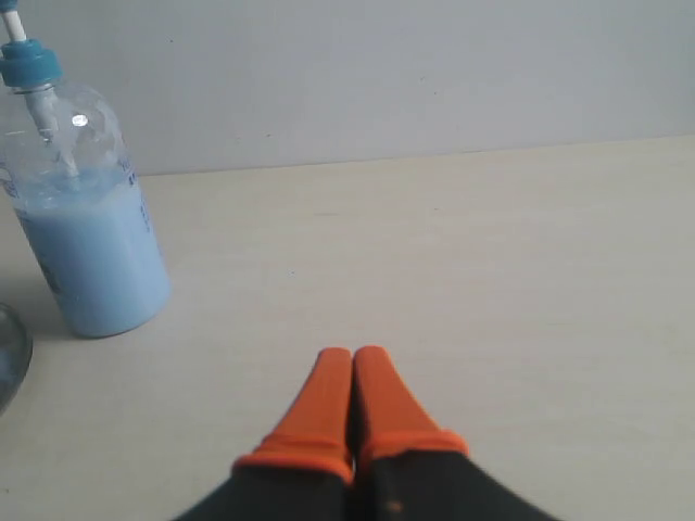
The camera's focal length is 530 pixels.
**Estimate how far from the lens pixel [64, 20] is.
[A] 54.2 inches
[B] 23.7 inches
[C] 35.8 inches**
[B] 23.7 inches

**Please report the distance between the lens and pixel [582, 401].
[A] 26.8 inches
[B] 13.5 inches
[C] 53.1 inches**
[B] 13.5 inches

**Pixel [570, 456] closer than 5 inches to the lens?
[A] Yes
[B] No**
[B] No

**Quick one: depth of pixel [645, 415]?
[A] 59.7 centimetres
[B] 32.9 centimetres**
[B] 32.9 centimetres

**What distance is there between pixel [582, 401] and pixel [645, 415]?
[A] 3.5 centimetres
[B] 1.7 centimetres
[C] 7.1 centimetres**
[A] 3.5 centimetres

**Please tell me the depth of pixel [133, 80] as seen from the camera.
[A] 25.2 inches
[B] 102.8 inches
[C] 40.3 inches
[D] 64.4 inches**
[A] 25.2 inches

